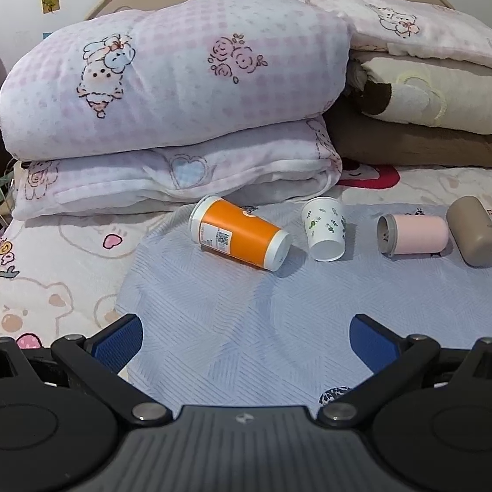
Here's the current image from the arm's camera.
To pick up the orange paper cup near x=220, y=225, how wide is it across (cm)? 6.6 cm.
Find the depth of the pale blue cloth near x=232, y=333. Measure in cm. 40.0 cm.
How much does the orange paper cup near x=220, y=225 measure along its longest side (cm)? 14.8 cm.
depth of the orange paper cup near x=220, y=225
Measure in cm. 45.5 cm.
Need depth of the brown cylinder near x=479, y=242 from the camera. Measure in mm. 409 mm.
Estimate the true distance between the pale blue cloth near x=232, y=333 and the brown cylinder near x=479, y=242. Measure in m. 0.399 m.
